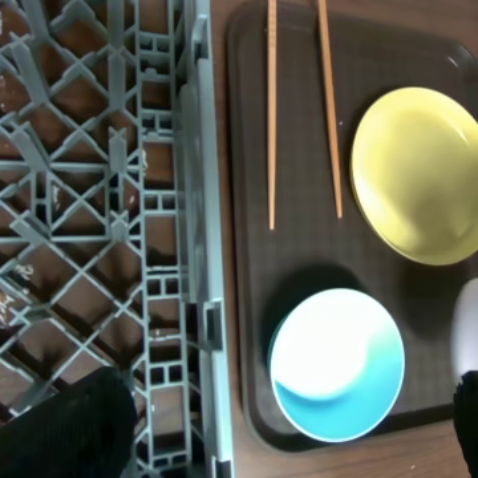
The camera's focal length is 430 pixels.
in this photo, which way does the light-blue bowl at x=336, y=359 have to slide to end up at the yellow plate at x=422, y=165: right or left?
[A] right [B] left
A
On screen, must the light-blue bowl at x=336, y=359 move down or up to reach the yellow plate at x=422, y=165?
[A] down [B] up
B
